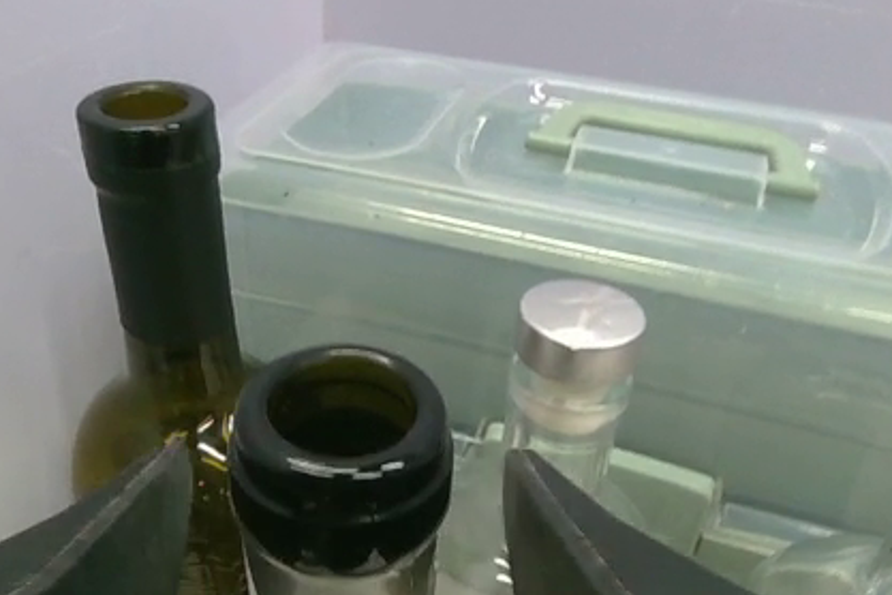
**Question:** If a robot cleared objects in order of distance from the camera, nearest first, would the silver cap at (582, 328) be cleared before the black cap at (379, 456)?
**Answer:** No.

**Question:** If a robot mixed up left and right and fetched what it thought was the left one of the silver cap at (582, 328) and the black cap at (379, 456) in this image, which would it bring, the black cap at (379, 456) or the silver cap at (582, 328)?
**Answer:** The silver cap.

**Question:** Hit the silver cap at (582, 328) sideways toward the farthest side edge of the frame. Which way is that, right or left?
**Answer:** Left.

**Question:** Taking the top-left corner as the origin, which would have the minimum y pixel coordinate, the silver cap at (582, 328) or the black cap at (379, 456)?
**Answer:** The silver cap.

